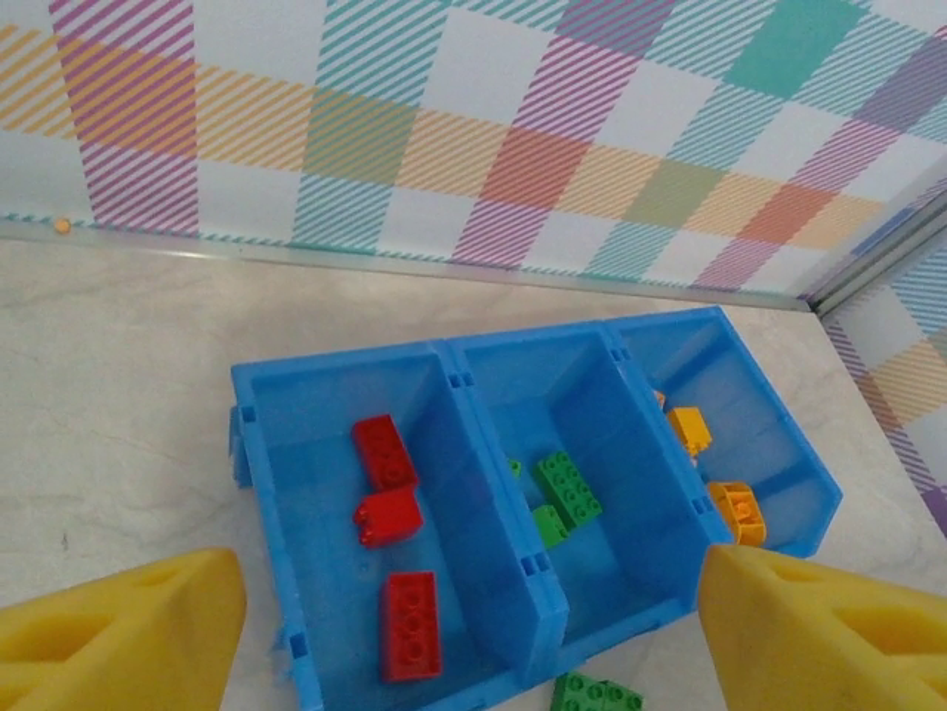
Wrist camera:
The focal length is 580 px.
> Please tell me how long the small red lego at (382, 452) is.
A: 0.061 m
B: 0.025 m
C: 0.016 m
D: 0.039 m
A
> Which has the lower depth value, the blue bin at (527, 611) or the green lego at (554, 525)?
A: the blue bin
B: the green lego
A
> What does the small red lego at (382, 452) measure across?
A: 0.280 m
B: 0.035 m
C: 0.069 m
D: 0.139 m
B
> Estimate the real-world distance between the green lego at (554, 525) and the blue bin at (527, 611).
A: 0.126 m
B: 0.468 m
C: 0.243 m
A
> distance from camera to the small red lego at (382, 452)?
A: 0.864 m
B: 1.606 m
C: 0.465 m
C
